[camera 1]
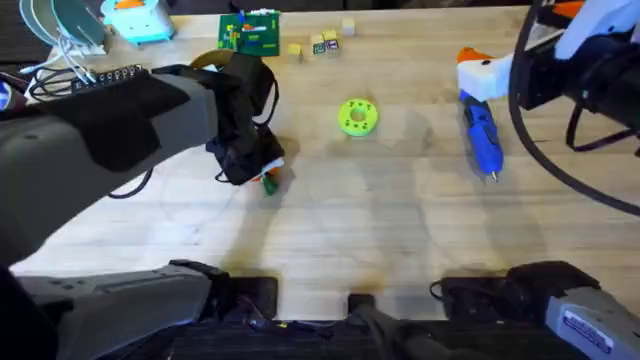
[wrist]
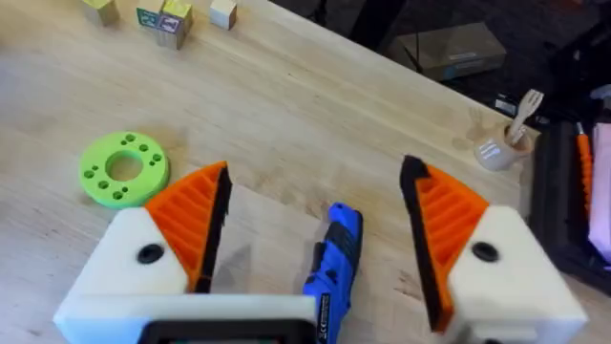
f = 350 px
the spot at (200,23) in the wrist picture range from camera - 20.5 inches
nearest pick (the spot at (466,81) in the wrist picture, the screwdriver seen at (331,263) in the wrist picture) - the screwdriver seen at (331,263) in the wrist picture
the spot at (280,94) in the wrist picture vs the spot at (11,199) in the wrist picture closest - the spot at (11,199) in the wrist picture
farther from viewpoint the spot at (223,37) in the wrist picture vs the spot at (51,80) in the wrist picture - the spot at (223,37) in the wrist picture
